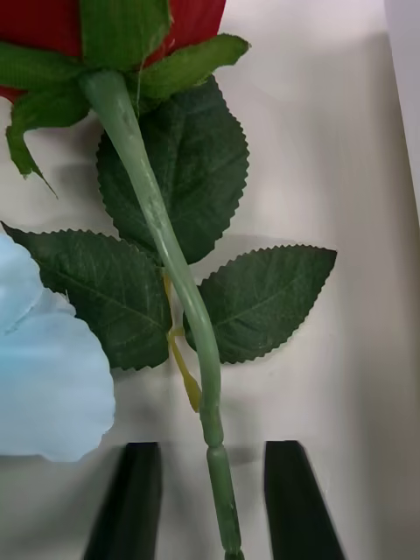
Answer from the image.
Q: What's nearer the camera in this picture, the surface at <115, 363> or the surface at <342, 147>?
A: the surface at <115, 363>
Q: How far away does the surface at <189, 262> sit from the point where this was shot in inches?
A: approximately 4.0 in
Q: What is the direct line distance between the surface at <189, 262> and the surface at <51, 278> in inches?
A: approximately 1.5 in
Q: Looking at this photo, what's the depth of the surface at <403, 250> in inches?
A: approximately 4.8 in
